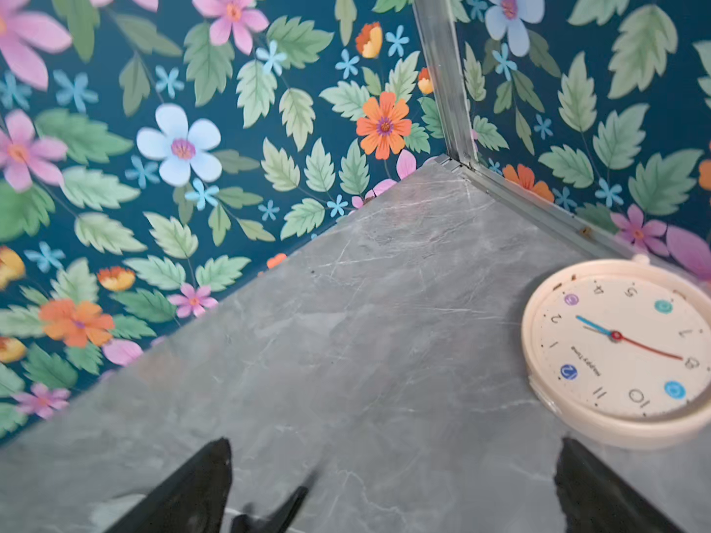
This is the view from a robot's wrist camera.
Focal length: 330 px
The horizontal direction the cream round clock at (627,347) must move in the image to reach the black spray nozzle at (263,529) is left.
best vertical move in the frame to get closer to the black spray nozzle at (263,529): down
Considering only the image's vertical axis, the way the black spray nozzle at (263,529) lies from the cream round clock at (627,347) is down.
